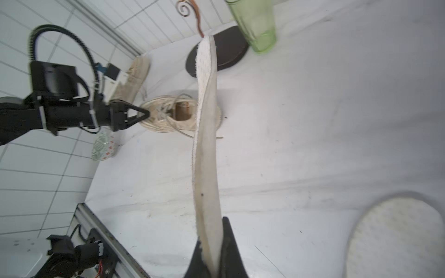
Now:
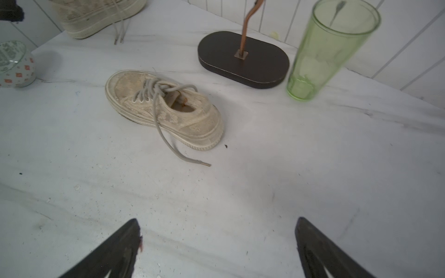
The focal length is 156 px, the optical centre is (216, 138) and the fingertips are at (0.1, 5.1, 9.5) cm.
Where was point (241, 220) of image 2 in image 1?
[252, 156]
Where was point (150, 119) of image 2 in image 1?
[173, 129]
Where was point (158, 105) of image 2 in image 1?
[171, 121]
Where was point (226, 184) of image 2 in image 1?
[235, 141]
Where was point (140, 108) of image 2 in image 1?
[164, 125]
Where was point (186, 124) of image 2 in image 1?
[191, 125]
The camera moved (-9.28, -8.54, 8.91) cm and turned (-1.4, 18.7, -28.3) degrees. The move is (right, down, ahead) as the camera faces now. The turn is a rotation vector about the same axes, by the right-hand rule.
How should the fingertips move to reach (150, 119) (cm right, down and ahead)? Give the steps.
Match in image 1: (173, 129)
Lens distortion: small
With the camera's turn undone = (173, 129) rotated by (1.4, -18.7, 28.3) degrees = (125, 88)
Disparity in y = 88 − 119 = -31 px
Pixels from centre = 88 − 138 = -50 px
Depth = (focal length × move down − pixels from centre × move ahead) ÷ disparity = (156 × (-8.54) − (-50) × 8.91) ÷ (-31) = (-1332.24 − (-445.5)) ÷ (-31) = -886.74 ÷ (-31) = 28.6 cm
Right of the camera ≈ -12.0 cm
Down from the camera ≈ -3.3 cm
From the fingertips = (right, down, depth) − fingertips = (-12.0, -3.3, 28.6) − (0.1, 5.1, 9.5) = (-12.1, -8.4, 19.1) cm
Between the fingers? no
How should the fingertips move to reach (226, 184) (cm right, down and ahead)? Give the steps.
Match in image 1: (235, 141)
Lens distortion: small
With the camera's turn undone = (235, 141) rotated by (1.4, -18.7, 28.3) degrees = (183, 134)
Disparity in y = 134 − 184 = -50 px
Pixels from centre = 134 − 138 = -4 px
Depth = (focal length × move down − pixels from centre × move ahead) ÷ disparity = (156 × (-8.54) − (-4) × 8.91) ÷ (-50) = (-1332.24 − (-35.64)) ÷ (-50) = -1296.6 ÷ (-50) = 25.9 cm
Right of the camera ≈ 1.5 cm
Down from the camera ≈ 7.1 cm
From the fingertips = (right, down, depth) − fingertips = (1.5, 7.1, 25.9) − (0.1, 5.1, 9.5) = (1.4, 2.0, 16.4) cm
Between the fingers? no
